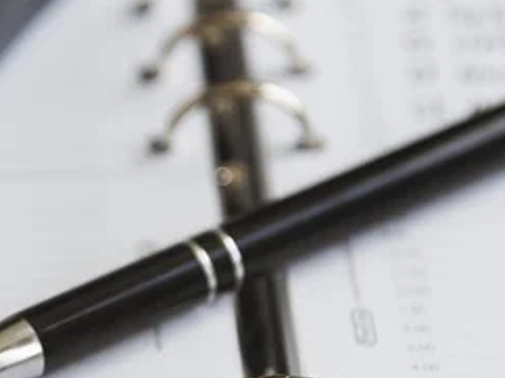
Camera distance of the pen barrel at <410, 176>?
31.0 centimetres
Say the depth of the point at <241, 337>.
30.3 centimetres
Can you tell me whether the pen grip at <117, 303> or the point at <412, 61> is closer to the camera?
the pen grip at <117, 303>
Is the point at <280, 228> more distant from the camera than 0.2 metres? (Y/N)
Y
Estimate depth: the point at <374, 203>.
30.8 centimetres
